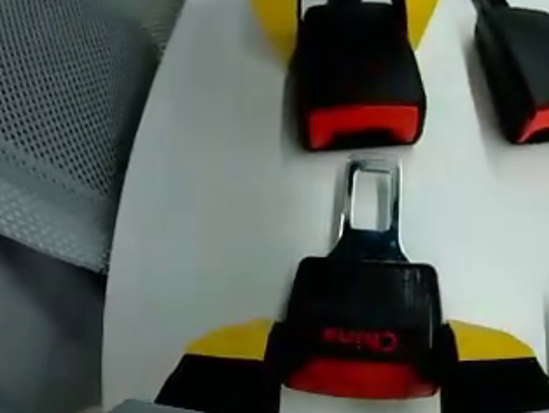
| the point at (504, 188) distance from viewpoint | 0.140 meters |
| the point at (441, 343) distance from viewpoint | 0.096 meters |
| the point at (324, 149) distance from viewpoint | 0.159 meters |
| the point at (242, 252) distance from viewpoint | 0.153 meters |
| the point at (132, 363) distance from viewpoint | 0.145 meters |
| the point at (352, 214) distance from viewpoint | 0.149 meters |
